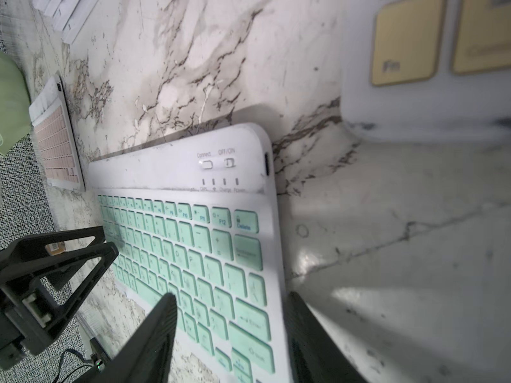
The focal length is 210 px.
**Question:** Does the pale yellow keypad located at [409, 20] appear on the left or right relative to the tool tip? Reply in plain English.
**Answer:** From the hand's current position, the pale yellow keypad located at [409, 20] is to the right.

**Question:** how far till the fingertips are even with the pale yellow keypad located at [409, 20]
Reply in plain English.
**Answer:** The fingertips would come level with the pale yellow keypad located at [409, 20] after a forward move of 9 millimetres.

**Question:** How big a vertical shift, in the gripper frame, aims the gripper at the pale yellow keypad located at [409, 20]? Reply in plain English.
**Answer:** The up/down offset of the pale yellow keypad located at [409, 20] from the tool axis, in the end effector's frame, is 99 millimetres up.

